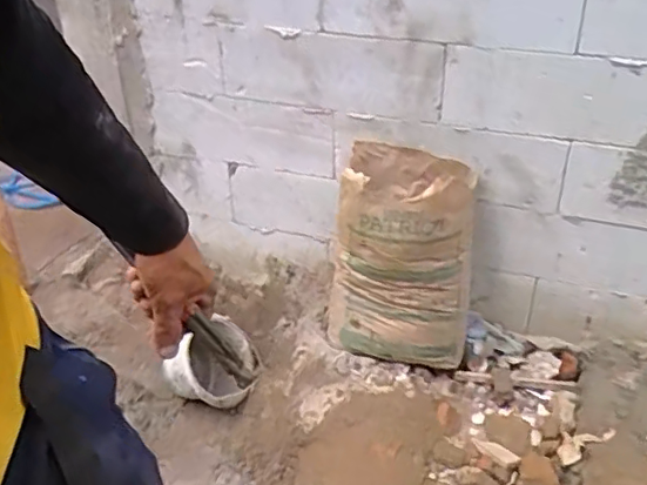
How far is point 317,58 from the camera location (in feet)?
5.250

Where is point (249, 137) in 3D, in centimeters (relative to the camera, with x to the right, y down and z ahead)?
(-20.1, -28.5, 181.1)

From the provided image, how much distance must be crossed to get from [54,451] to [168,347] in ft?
0.439

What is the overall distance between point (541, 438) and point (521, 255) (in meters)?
0.462

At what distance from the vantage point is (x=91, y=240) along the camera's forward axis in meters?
2.312

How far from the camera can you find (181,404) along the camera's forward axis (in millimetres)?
1881

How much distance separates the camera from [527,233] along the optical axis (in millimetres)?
1674

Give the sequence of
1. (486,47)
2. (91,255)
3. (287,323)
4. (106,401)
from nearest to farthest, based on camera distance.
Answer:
(106,401) → (486,47) → (287,323) → (91,255)

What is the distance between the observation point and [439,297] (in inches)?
64.82

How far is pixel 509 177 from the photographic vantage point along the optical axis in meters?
1.612

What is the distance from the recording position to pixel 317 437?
64.18 inches

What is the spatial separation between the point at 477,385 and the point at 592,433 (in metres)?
0.323

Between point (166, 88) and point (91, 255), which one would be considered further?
point (91, 255)

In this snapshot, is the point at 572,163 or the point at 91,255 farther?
the point at 91,255

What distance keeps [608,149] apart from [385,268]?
0.597 metres

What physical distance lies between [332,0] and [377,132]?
336 millimetres

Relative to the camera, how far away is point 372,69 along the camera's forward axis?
1578mm

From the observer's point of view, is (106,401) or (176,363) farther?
(176,363)

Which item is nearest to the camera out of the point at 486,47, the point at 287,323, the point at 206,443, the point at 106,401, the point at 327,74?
the point at 106,401

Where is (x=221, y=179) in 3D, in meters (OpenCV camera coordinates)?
(-0.292, -0.182, 1.912)

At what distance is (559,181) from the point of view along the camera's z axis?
5.195 ft

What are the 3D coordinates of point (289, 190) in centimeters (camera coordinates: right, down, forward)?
(-9.5, -14.5, 186.1)

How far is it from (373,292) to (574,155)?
0.592 meters
